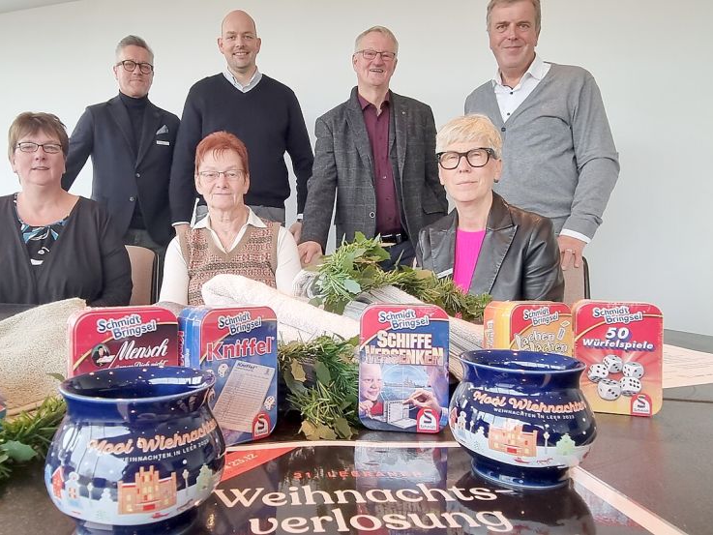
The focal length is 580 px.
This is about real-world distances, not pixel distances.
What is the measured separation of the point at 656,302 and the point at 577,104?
1.49m

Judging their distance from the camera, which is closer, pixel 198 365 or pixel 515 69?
pixel 198 365

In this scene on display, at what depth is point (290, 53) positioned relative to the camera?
3.50 metres

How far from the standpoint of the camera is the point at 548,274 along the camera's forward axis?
145 centimetres

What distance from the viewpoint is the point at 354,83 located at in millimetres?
3434

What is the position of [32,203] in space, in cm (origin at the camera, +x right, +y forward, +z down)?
(-113, 194, -22)

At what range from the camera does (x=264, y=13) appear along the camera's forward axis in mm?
3530

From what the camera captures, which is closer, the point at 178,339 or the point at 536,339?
the point at 178,339

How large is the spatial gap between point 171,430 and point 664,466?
1.64 ft

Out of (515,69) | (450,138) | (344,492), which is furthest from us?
(515,69)

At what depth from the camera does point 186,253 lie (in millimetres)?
1804

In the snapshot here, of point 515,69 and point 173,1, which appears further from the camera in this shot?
point 173,1

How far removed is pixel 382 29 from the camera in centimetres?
229

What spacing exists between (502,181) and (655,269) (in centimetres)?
135

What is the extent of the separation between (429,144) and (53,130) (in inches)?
57.4

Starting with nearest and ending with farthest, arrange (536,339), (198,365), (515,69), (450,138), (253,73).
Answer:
(198,365), (536,339), (450,138), (515,69), (253,73)

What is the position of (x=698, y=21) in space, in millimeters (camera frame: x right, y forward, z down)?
(1689, 2978, -1220)

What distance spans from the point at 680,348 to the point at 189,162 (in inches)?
81.9

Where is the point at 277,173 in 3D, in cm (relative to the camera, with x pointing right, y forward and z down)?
(-38, 272, -45)

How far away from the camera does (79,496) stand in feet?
1.34

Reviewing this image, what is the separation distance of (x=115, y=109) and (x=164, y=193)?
18.1 inches

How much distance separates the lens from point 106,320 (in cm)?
60

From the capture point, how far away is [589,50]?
310 cm
